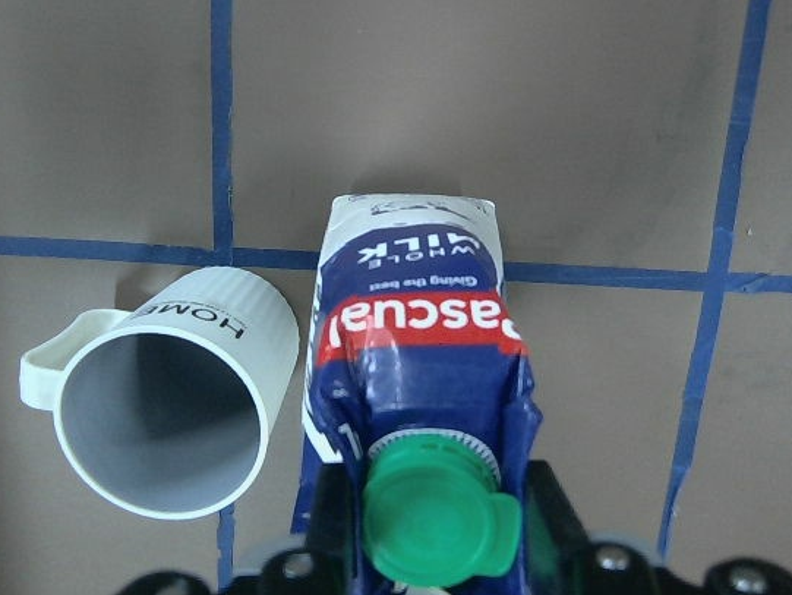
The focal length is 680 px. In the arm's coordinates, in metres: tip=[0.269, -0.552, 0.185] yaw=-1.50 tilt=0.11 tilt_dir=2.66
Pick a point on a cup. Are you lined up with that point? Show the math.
Cup: at (164, 394)
Spot straight below the gripper: (435, 506)
Gap right in the picture ≈ -0.133 m
Gap up in the picture ≈ -0.043 m, ignoring height (the point only appears above the landing spot because of the viewpoint)
Picture right, in the arm's axes = (cos(yaw), sin(yaw)) = (cos(-1.50), sin(-1.50)) = (0.071, -0.997)
Picture up, in the arm's axes = (-sin(yaw), cos(yaw)) = (0.997, 0.071)
Move = gap right × picture right + gap up × picture up = -0.133 × (0.071, -0.997) + (-0.043) × (0.997, 0.071) = (-0.052, 0.130) m
New position = tip + move = (0.269, -0.552) + (-0.052, 0.130) = (0.217, -0.422) m
Distance to move = √((-0.052)² + 0.130²) = 0.140 m
Lined up (within 0.02 m)? 0.140 ≥ 0.02, so no
